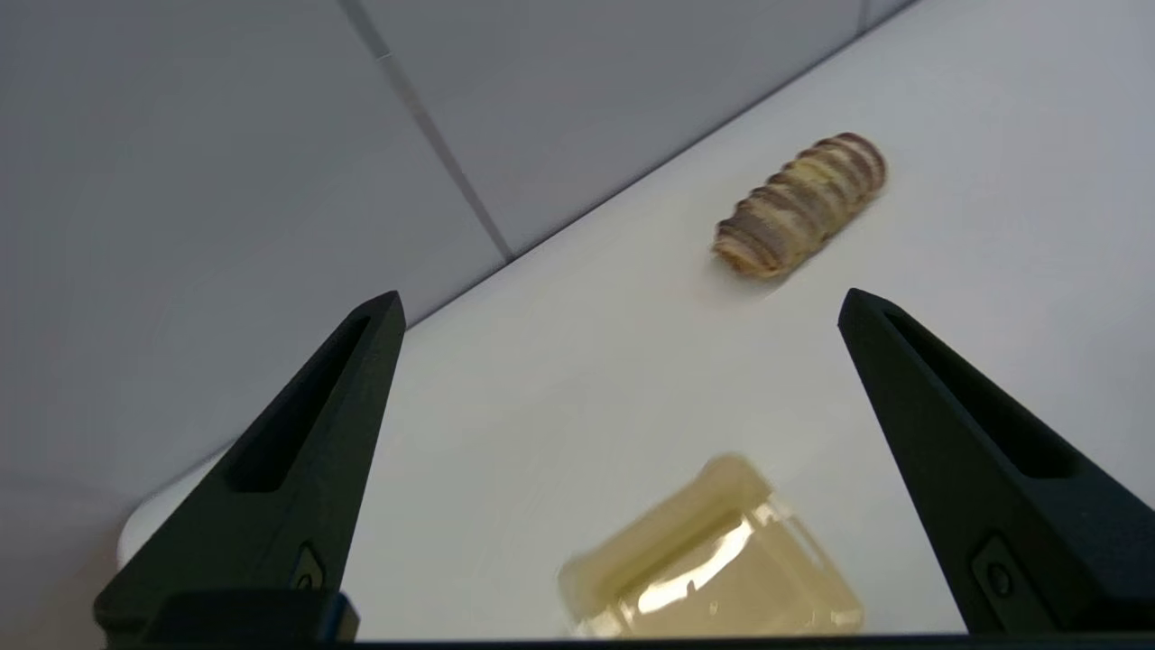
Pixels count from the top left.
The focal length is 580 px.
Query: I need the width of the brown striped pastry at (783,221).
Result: The breadth of the brown striped pastry at (783,221) is about 0.065 m.
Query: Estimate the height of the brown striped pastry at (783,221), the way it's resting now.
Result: The brown striped pastry at (783,221) stands 0.053 m high.
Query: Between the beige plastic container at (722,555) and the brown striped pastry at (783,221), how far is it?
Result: In the real scene, the brown striped pastry at (783,221) and the beige plastic container at (722,555) are separated by 0.242 m, point to point.
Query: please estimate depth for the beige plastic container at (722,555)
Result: The camera is separated from the beige plastic container at (722,555) by 0.384 m.
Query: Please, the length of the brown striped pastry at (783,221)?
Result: The object referred to as the brown striped pastry at (783,221) is roughly 0.147 m long.
